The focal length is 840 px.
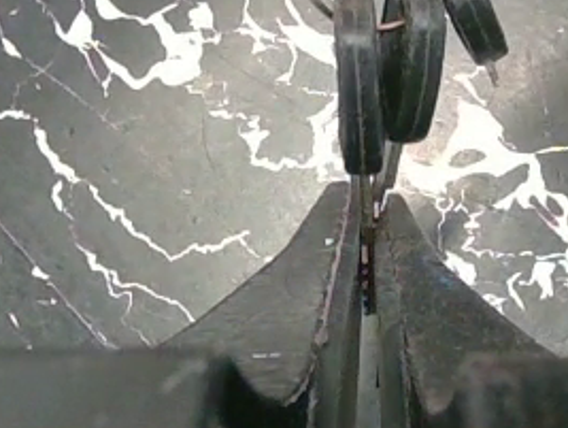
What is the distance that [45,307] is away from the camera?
22.1cm

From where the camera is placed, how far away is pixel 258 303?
0.313 feet

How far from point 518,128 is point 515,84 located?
0.01 m

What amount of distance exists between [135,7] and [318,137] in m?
0.06

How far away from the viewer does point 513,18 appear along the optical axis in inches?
8.53

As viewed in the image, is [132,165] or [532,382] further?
[132,165]

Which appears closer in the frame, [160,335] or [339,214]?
[339,214]

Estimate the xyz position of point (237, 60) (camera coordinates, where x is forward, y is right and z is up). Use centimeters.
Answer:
(22.5, -1.2, 4.2)

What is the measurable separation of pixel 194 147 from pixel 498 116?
0.08 m

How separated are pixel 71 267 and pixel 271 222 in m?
0.05

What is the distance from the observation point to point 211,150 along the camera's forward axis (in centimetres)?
22.2

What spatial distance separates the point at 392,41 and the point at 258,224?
11.1 cm

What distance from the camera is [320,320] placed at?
0.09 metres

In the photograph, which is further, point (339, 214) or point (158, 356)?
point (339, 214)

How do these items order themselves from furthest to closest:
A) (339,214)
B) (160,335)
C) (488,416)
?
(160,335), (339,214), (488,416)

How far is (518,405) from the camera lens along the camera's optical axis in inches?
1.29

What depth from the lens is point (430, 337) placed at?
0.08 m

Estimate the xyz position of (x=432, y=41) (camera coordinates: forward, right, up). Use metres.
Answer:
(0.104, 0.019, 0.022)

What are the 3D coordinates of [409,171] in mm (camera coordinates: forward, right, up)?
(213, 32, 11)

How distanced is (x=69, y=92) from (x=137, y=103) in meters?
0.02

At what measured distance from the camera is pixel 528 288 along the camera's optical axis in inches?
8.05

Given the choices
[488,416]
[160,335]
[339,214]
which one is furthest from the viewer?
[160,335]

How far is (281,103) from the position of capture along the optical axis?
22.1 centimetres
